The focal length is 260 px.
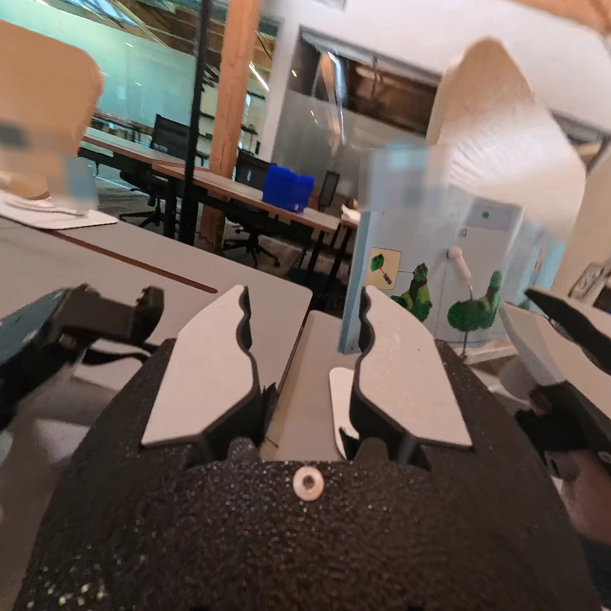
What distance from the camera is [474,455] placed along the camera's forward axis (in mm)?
58

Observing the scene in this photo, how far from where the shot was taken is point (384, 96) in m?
3.204

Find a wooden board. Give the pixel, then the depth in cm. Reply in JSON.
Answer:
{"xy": [496, 115], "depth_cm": 19.0}

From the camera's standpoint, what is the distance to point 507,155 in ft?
0.688

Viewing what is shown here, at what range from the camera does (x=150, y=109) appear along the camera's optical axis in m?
3.613

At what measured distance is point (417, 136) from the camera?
10.603 ft

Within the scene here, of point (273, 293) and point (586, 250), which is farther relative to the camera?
point (586, 250)

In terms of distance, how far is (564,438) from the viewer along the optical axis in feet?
0.511

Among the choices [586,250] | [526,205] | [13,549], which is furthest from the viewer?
[586,250]

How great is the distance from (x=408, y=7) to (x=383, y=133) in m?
1.103

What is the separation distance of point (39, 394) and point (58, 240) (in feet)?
1.420

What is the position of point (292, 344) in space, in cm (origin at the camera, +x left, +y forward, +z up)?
(1.9, 37.0, -5.6)

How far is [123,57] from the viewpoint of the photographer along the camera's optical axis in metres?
3.394

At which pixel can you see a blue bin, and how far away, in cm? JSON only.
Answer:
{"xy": [287, 192], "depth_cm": 157.9}

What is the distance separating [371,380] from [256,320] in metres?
0.334

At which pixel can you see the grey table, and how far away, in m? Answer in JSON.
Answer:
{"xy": [231, 274], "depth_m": 0.520}

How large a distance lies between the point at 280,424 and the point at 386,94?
4134 mm

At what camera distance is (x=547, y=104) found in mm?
2825

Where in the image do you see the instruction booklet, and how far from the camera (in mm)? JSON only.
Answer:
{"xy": [430, 291], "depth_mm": 200}

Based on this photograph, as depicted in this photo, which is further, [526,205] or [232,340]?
[526,205]

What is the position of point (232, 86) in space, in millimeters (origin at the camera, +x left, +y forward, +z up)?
(599, 2094, 1787)
